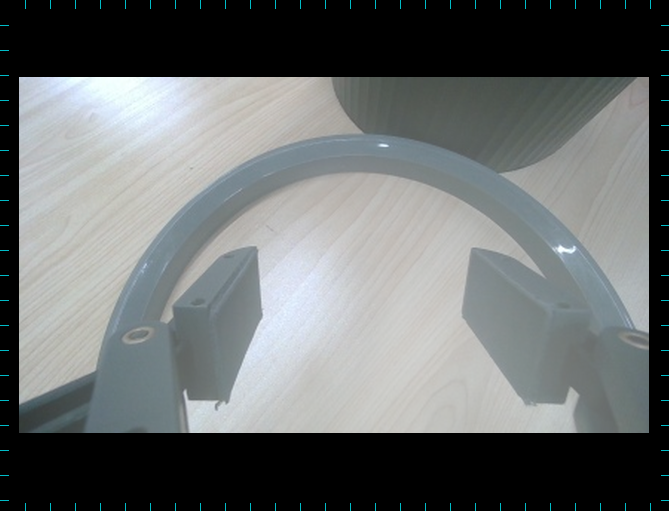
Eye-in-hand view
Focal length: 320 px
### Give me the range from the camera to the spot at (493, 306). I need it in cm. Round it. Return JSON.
{"estimate_cm": 9}

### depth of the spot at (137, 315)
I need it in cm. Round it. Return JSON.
{"estimate_cm": 16}

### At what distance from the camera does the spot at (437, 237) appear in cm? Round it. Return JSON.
{"estimate_cm": 20}

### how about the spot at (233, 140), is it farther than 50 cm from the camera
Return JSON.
{"estimate": false}

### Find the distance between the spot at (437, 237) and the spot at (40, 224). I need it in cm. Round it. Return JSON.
{"estimate_cm": 24}

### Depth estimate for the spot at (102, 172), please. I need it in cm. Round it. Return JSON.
{"estimate_cm": 21}

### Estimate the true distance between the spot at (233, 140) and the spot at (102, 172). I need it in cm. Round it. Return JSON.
{"estimate_cm": 9}

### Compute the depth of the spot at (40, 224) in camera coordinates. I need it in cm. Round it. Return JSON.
{"estimate_cm": 20}

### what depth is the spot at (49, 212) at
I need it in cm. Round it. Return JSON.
{"estimate_cm": 20}

